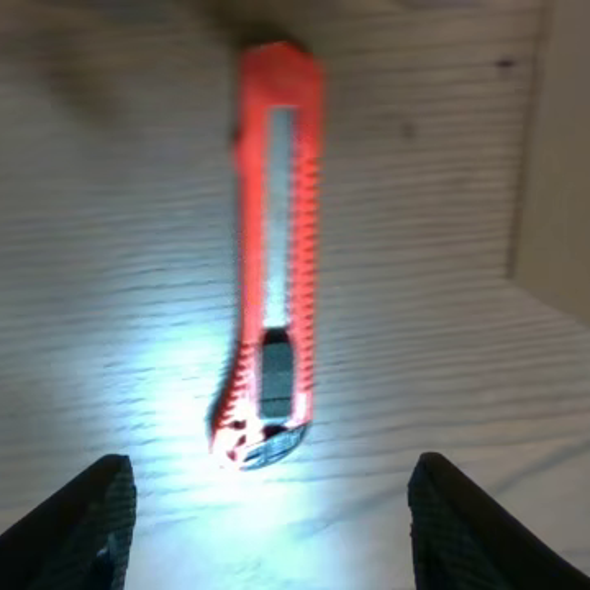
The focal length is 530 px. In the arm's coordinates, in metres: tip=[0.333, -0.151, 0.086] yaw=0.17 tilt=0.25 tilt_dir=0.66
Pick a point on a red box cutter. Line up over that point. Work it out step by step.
Red box cutter: pixel (263, 417)
Where the gripper would land: (201, 302)
Offset right in the picture ~ 0.019 m
Offset up in the picture ~ -0.042 m
Picture right, in the arm's axes = (cos(yaw), sin(yaw)) = (cos(0.17), sin(0.17)) = (0.986, 0.169)
Picture up, in the arm's axes = (-sin(yaw), cos(yaw)) = (-0.169, 0.986)
Move = offset right * picture right + offset up * picture up = 0.019 * (0.986, 0.169) + (-0.042) * (-0.169, 0.986) = (0.026, -0.038) m
Goal = tip + move = (0.333, -0.151) + (0.026, -0.038) = (0.359, -0.189) m
Length of the move = sqrt(0.026**2 + (-0.038)**2) = 0.046 m
Lined up before moving (within 0.02 m)? 0.046 >= 0.02, so no
